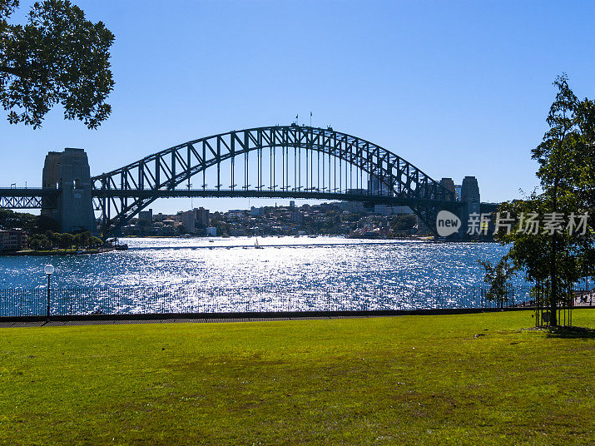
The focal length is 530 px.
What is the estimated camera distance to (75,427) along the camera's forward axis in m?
8.10

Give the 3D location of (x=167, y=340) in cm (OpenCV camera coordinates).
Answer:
(-429, 389, 1744)

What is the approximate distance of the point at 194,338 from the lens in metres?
18.3

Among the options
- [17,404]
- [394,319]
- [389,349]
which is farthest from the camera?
[394,319]

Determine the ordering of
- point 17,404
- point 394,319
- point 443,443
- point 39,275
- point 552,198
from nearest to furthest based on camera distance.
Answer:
point 443,443
point 17,404
point 552,198
point 394,319
point 39,275

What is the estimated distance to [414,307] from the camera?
1709 inches

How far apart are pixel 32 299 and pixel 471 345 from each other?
3727 centimetres

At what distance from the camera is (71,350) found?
15141 millimetres

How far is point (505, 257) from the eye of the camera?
18934mm

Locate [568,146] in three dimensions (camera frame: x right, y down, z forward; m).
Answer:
(9.74, -2.73, 19.26)

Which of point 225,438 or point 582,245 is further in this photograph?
point 582,245

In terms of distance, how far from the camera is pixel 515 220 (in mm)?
21664

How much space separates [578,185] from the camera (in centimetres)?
1846

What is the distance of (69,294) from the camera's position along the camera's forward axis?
1950 inches

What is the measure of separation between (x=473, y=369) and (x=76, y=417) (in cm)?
777

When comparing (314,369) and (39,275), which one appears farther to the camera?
(39,275)

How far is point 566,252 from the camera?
18.5m

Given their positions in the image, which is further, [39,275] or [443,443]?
[39,275]

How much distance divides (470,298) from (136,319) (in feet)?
107

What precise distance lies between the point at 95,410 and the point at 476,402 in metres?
6.36

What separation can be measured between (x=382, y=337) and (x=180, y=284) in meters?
43.7

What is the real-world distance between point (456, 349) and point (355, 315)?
1602cm

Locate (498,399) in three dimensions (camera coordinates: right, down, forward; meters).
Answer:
(3.35, 2.96, 8.94)
